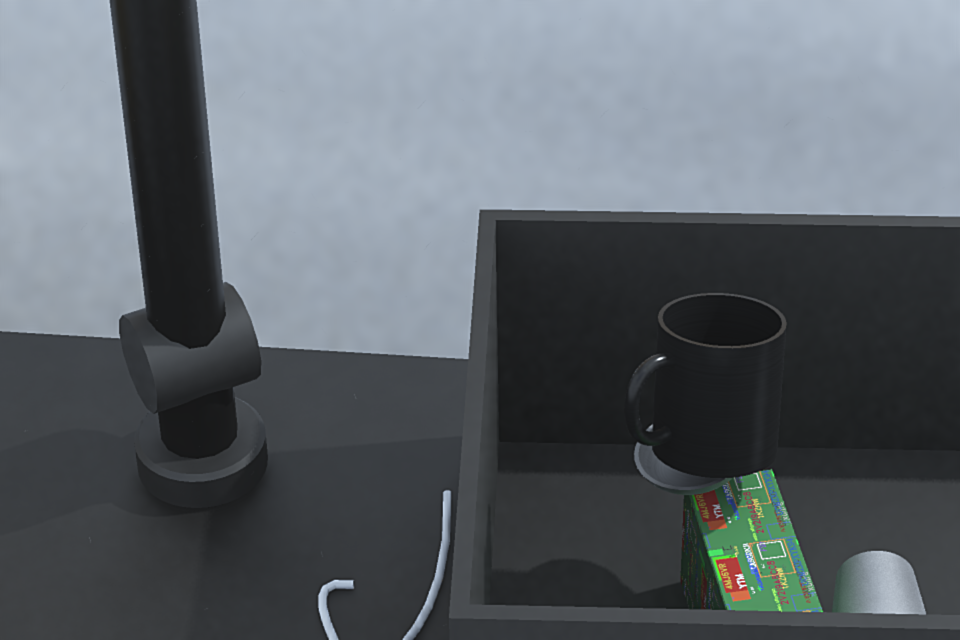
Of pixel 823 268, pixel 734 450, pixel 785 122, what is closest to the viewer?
pixel 734 450

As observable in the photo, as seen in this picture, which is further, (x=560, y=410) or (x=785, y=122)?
(x=785, y=122)

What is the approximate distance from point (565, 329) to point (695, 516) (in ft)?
0.660

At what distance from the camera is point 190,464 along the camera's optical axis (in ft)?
6.841

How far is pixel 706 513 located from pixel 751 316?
139mm

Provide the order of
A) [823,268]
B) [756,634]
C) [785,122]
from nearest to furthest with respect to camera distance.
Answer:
[756,634]
[823,268]
[785,122]

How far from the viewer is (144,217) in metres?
1.946

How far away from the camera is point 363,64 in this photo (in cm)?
238.4

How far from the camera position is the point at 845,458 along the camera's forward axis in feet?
6.969

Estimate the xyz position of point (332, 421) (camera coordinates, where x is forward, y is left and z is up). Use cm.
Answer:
(217.0, 11.4, -7.8)

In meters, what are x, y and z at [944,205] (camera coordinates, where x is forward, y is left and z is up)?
(2.414, -0.399, 0.098)

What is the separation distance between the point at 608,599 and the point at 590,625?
0.311 m

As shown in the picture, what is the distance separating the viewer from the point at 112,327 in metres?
2.613

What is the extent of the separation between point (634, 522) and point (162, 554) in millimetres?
348

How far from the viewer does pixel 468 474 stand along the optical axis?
1805 mm

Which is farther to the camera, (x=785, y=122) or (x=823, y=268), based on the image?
(x=785, y=122)

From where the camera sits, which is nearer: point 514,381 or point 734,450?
point 734,450

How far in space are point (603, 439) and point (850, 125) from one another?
0.408 metres

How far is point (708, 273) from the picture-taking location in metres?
2.026

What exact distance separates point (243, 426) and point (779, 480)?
40.5 centimetres

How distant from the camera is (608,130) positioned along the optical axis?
2.401 m

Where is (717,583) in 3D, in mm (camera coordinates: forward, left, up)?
(1888, -160, -177)

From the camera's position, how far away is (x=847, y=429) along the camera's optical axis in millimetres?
2119
